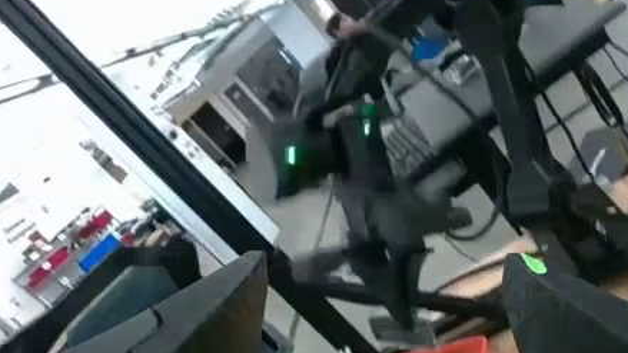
Prompt: Work out how far point (318, 297) is from the camera's viewpoint. [cm]
Response: about 68 cm

Prompt: Work out how far point (406, 117) is from the camera's viewpoint. [cm]
Response: about 141 cm

Prompt: Work out how far point (36, 202) is from the camera's viewpoint. [cm]
Response: about 446 cm

Prompt: Work out how far point (621, 156) is from the camera's viewpoint. [cm]
Response: about 168 cm

